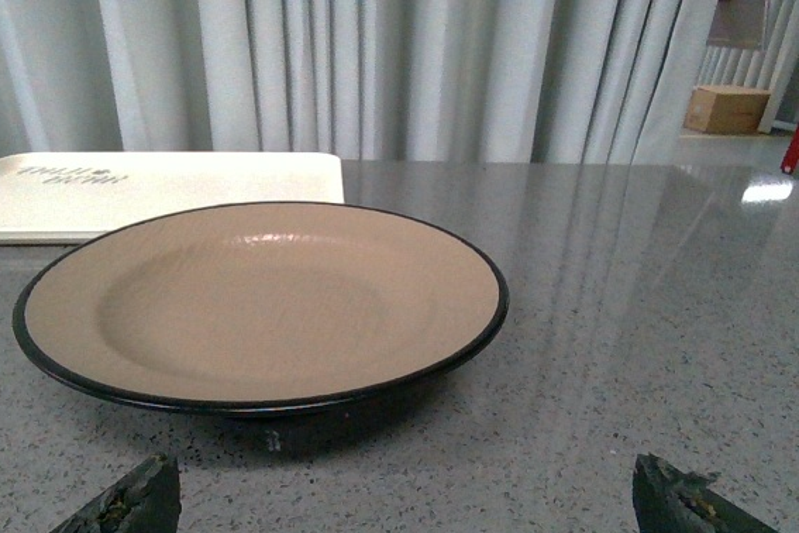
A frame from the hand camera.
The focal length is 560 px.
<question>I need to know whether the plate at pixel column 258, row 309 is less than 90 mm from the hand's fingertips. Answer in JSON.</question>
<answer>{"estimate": false}</answer>
